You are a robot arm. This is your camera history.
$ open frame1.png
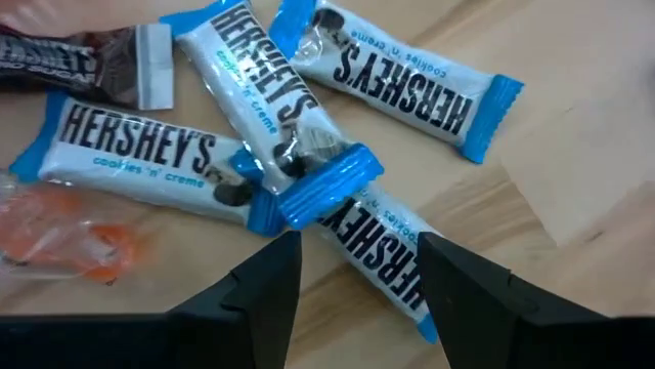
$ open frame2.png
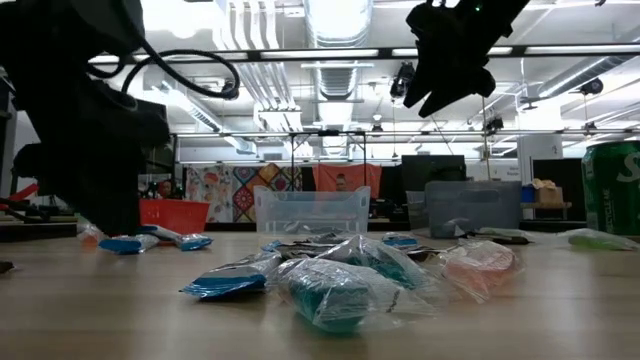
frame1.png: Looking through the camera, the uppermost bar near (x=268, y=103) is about 107 millimeters away.
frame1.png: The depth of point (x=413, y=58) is 122 millimeters.
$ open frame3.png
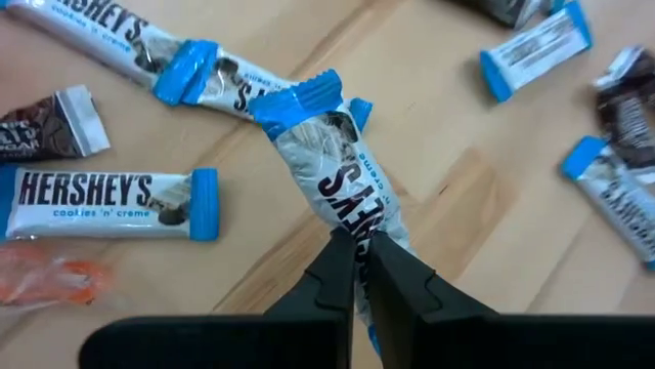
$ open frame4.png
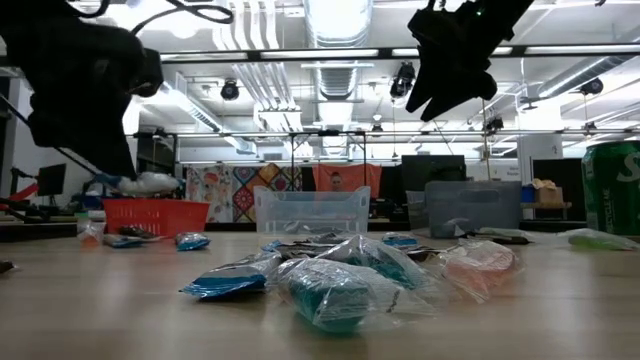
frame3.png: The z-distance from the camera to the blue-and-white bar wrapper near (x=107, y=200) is 144 millimeters.
